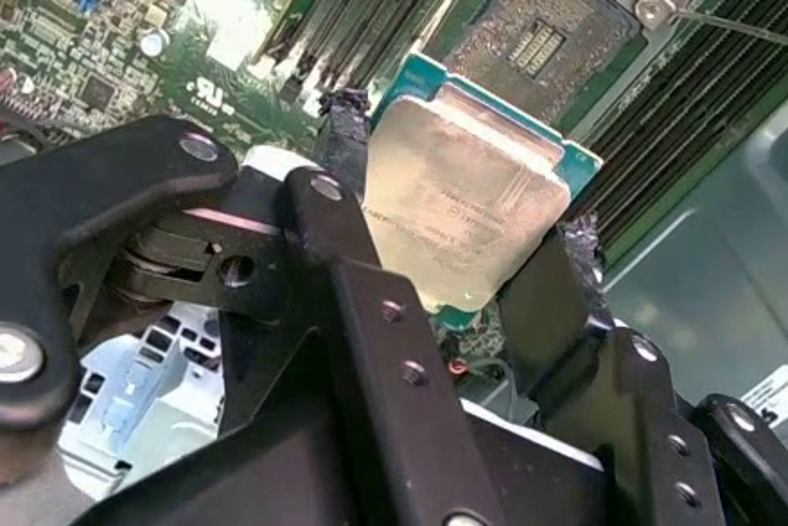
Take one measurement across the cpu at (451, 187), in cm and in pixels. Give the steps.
Physical size ~ 4.3 cm
Edges: (374, 129), (535, 249)
Apparent size = sqrt((535 - 374)**2 + (249 - 129)**2) = 201 px
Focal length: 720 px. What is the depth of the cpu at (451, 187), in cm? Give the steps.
Distance from the camera = focal length * physical size / apparent size = 720 * 4.3 / 201 = 15.4 cm
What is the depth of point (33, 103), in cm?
28.8
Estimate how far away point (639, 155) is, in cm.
28.5
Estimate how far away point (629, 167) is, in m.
0.288
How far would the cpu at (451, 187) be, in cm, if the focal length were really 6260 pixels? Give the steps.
Distance from the camera = focal length * physical size / apparent size = 6260 * 4.3 / 201 = 133.9 cm
